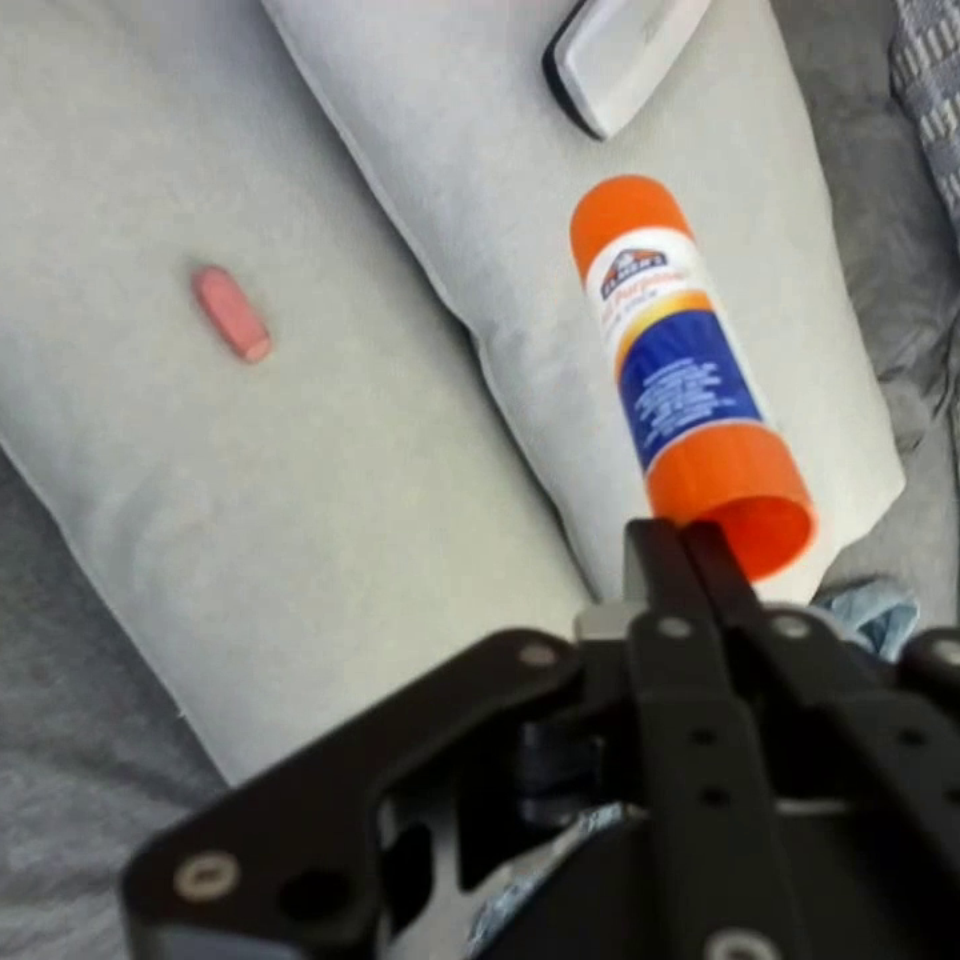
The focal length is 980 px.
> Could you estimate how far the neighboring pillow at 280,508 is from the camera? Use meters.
About 0.622 meters.
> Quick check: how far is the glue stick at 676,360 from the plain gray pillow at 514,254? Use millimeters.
About 420 millimeters.
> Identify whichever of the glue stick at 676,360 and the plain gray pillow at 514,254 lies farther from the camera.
The plain gray pillow.
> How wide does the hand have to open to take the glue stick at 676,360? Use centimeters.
About 2.4 centimeters.
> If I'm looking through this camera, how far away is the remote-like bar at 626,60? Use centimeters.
About 53.6 centimeters.
